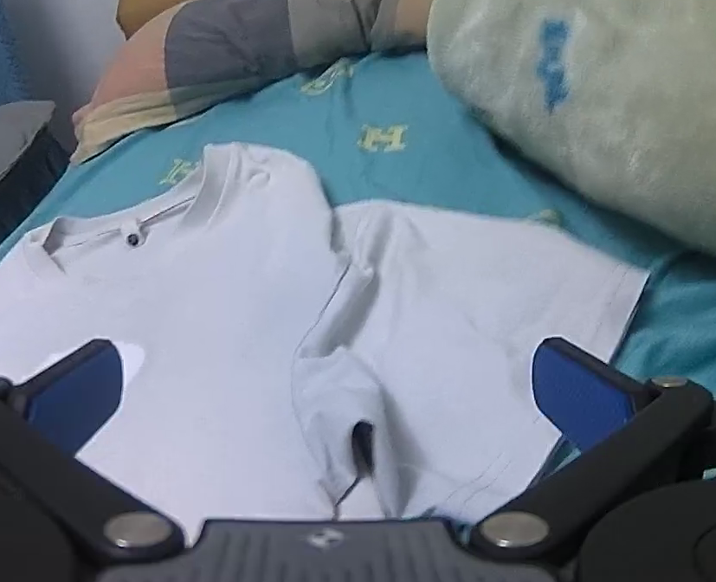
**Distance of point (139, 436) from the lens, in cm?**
~30.8 cm.

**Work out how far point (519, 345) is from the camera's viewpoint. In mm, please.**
~297 mm.

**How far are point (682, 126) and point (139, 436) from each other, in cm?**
~29.2 cm.

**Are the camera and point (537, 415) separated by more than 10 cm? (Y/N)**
Y.

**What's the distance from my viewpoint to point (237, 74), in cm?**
~72.0 cm.

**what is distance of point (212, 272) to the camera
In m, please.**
~0.415 m.

